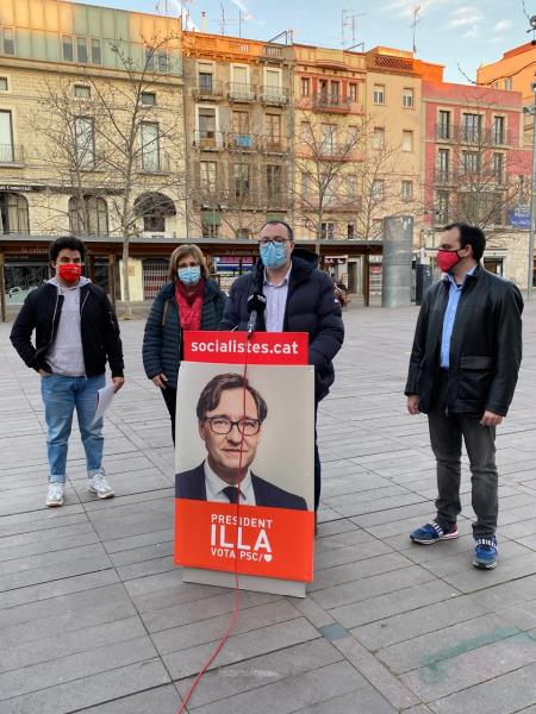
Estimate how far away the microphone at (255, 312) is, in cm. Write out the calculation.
Edge pixels: (252, 294), (251, 335)
Actual span across the view: about 23.1 cm
Apparent span = sqrt((252 - 251)^2 + (335 - 294)^2) = 41 px
Focal length: about 610 px
Distance = focal length * actual span / apparent span = 610 * 23.1 / 41 = 343.7 cm
